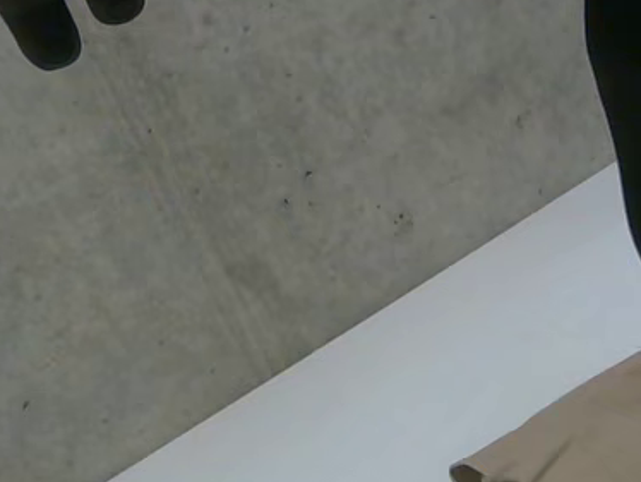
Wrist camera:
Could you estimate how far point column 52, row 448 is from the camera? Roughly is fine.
61 cm
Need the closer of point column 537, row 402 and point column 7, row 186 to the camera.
point column 537, row 402
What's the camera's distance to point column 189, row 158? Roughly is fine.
66 cm
